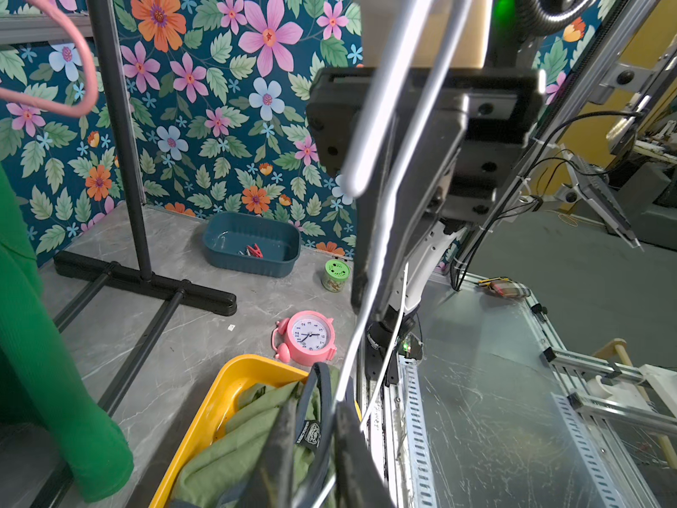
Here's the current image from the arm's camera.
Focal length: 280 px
The z-distance from the camera to the point at (196, 302) is 0.612 metres.
In this image, the depth of the point at (414, 484) is roughly 0.489 metres.
distance from the point at (493, 308) to the point at (453, 350) is roughly 0.267 metres
The depth at the point at (83, 175) is 0.670 metres.
The point at (493, 308) lies at roughly 0.910 metres from the camera.
The z-distance from the camera to the point at (453, 350) is 0.736 metres.
Between the point at (45, 359) and the point at (144, 207), the object deeper in the scene is the point at (144, 207).
Going straight from the point at (45, 359) to the point at (144, 207) covers 0.748 metres.
